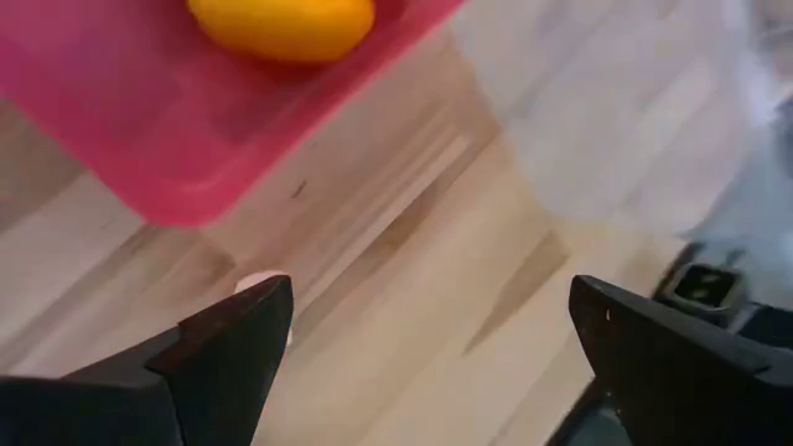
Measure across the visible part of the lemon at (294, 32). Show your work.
Physical size ≈ 6.6 cm
Endpoints: (206, 32), (367, 32)
Size in the image = 367 - 206 = 161 px
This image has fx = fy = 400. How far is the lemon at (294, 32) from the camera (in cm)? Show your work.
Distance from the camera = focal length · physical size / size in the image = 400 · 6.6 / 161 = 16.4 cm
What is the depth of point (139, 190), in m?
0.182
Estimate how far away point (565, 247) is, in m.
0.304
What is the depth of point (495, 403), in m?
0.291
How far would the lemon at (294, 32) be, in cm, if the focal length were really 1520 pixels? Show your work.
Distance from the camera = focal length · physical size / size in the image = 1520 · 6.6 / 161 = 62.3 cm
